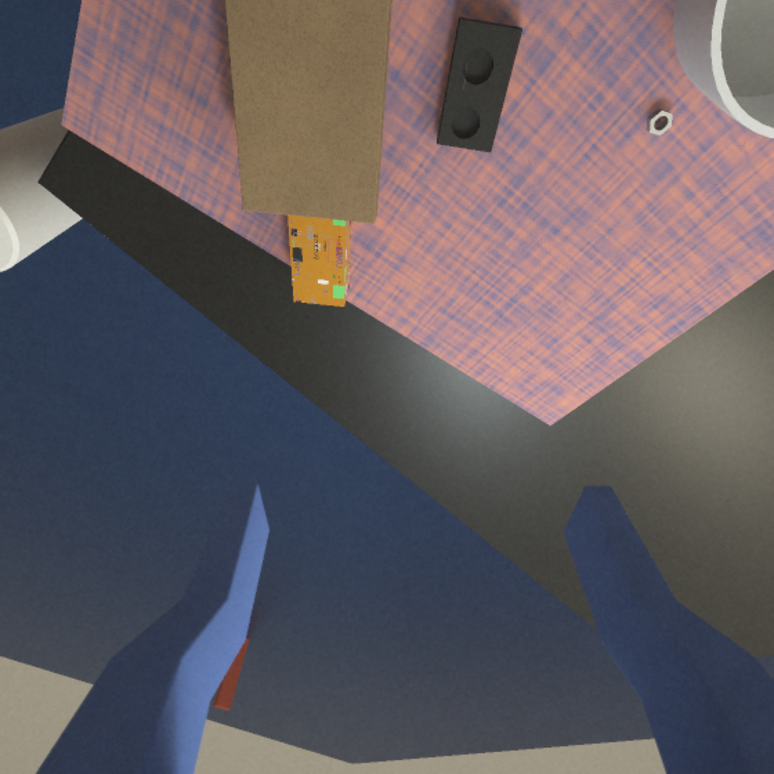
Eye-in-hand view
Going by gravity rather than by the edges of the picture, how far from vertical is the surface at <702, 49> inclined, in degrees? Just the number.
4
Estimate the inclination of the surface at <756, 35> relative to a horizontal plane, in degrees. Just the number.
0
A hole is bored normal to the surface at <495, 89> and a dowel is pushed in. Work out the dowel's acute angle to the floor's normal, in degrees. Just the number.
0
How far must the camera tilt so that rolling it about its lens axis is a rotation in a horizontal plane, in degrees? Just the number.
42
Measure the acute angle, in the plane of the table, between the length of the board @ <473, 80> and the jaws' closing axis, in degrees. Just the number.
84
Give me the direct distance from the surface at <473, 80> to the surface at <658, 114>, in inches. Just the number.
5
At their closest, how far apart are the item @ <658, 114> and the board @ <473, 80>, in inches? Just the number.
4
